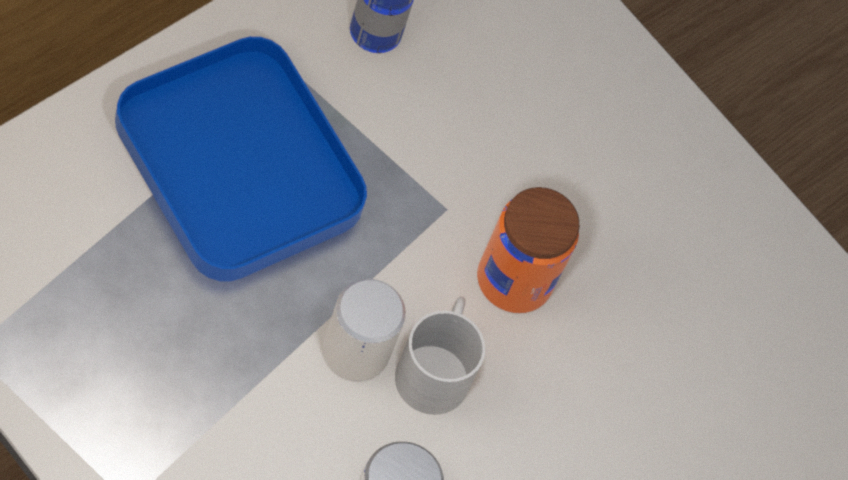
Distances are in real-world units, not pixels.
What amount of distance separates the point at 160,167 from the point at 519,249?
1.382ft

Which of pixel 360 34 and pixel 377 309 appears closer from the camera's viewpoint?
pixel 377 309

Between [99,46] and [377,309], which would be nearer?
[377,309]

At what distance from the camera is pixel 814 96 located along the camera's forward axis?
410.1cm

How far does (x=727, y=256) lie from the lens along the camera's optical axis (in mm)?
2876

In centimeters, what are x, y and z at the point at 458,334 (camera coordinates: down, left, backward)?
(10.2, -3.7, -271.5)

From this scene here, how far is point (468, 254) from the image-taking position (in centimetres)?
281.9

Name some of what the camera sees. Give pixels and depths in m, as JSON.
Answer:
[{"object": "jar", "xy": [528, 250], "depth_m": 2.666}, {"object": "tray", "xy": [240, 158], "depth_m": 2.819}]

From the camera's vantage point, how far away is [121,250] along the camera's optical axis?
2.747 meters

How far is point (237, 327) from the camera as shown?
8.958 feet

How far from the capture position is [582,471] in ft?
8.944

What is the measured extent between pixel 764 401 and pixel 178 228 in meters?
0.675

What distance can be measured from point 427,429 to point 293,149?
0.361 metres

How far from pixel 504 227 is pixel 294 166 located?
279 mm

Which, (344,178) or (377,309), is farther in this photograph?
(344,178)

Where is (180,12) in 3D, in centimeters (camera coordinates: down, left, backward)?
(-32.4, 34.7, -360.1)

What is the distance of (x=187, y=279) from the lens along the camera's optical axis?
108.08 inches

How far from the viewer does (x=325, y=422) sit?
2699mm
